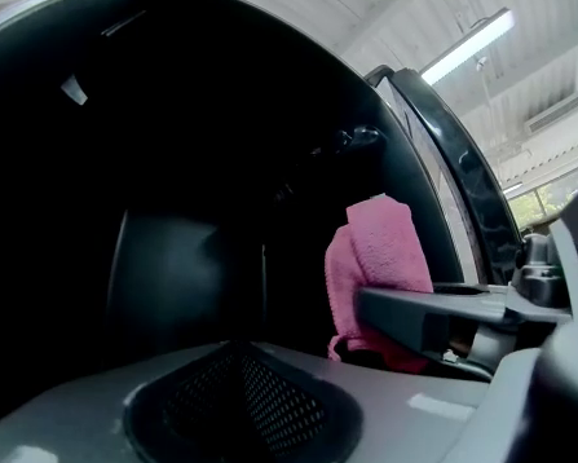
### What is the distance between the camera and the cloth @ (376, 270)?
13.6 centimeters

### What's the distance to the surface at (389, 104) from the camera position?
25.9 centimeters

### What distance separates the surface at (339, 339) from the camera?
15.3 centimeters

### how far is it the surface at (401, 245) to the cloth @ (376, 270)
2.4 centimeters

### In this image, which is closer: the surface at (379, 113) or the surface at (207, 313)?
the surface at (379, 113)

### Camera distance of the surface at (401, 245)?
13.2 centimeters

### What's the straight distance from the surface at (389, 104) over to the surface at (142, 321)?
49.2 centimeters

